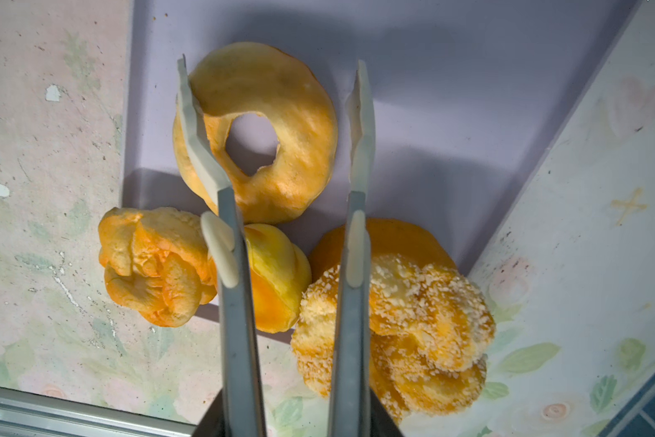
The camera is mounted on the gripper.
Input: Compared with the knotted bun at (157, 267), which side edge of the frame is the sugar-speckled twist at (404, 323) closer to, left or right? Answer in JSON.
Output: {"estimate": "right"}
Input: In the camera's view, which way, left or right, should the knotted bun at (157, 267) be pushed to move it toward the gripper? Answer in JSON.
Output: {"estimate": "right"}
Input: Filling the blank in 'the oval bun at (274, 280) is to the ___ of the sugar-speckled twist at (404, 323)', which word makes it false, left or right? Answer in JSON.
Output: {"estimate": "right"}
